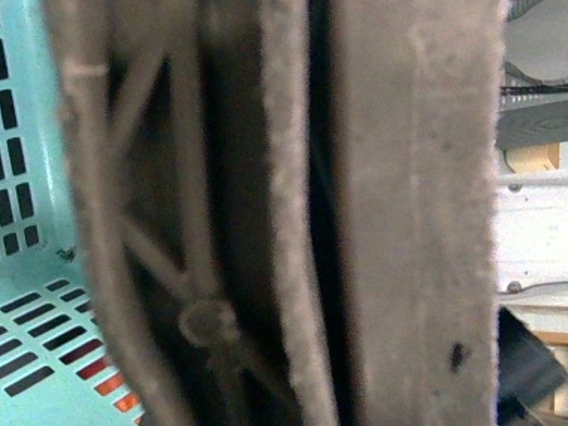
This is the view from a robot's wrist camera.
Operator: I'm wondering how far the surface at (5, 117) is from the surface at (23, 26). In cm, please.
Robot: 5.0 cm
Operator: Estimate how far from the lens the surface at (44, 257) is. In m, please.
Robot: 0.349 m
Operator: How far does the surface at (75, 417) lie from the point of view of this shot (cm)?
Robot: 25.3 cm
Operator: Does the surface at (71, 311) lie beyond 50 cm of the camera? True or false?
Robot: false
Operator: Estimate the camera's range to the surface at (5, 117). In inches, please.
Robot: 12.4 in
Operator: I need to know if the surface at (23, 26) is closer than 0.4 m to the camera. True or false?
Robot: true
